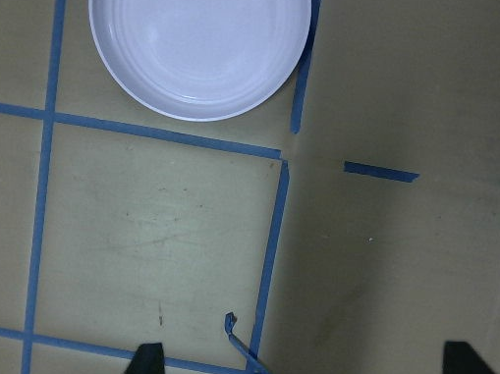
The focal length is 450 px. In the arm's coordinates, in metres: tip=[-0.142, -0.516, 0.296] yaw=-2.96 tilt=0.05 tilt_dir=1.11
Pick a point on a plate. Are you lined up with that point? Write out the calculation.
Plate: pixel (201, 26)
Spot straight below the gripper: (291, 197)
Gap right in the picture: about -0.083 m
Gap up in the picture: about 0.166 m
Picture right, in the arm's axes = (cos(yaw), sin(yaw)) = (cos(-2.96), sin(-2.96)) = (-0.984, -0.181)
Picture up, in the arm's axes = (-sin(yaw), cos(yaw)) = (0.181, -0.984)
Move = gap right * picture right + gap up * picture up = -0.083 * (-0.984, -0.181) + 0.166 * (0.181, -0.984) = (0.112, -0.148) m
Goal = tip + move = (-0.142, -0.516) + (0.112, -0.148) = (-0.030, -0.664) m
Length of the move = sqrt(0.112^2 + (-0.148)^2) = 0.186 m
Lined up (within 0.02 m)? 0.186 >= 0.02, so no
